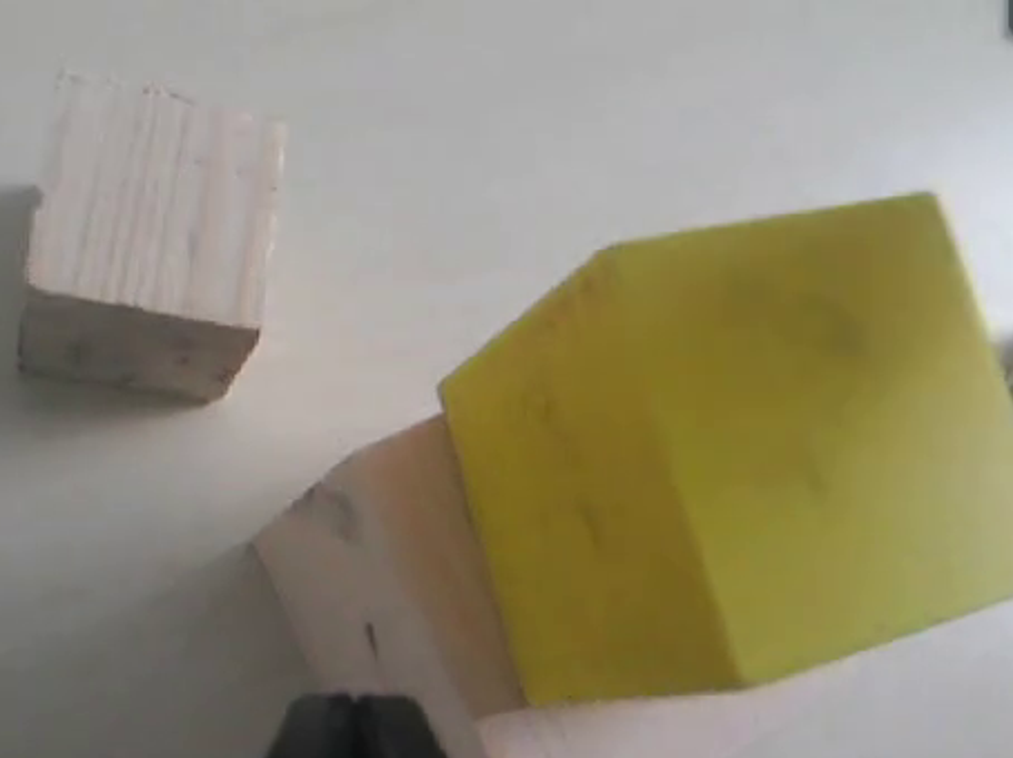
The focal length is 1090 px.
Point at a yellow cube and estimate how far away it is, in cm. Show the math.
Location: (746, 462)
Edge pixels: (670, 238), (808, 664)
Span in pixels = √((808 − 670)² + (664 − 238)²) = 448 px
Real span ≈ 5.6 cm
Depth = focal length × real span / span in pixels = 1090 × 5.6 / 448 = 13.6 cm
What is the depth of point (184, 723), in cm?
25.3
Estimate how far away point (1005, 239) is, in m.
0.370
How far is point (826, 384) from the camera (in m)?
0.145
